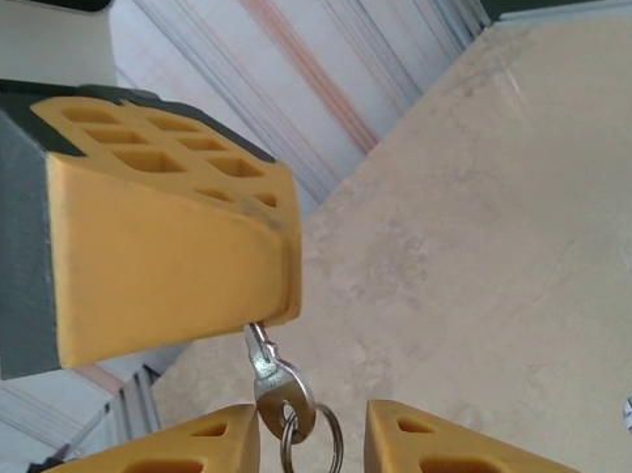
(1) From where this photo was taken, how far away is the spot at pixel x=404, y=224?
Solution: 22.7 inches.
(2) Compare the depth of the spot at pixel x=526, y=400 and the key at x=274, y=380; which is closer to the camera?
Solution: The key at x=274, y=380.
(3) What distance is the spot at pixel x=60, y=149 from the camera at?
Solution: 3.2 inches.
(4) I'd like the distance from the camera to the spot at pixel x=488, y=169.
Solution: 21.5 inches.
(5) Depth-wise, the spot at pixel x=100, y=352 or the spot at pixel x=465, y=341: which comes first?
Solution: The spot at pixel x=100, y=352.
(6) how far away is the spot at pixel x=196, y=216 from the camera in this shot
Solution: 3.1 inches.
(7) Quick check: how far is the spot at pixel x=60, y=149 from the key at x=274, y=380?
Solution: 2.0 inches.
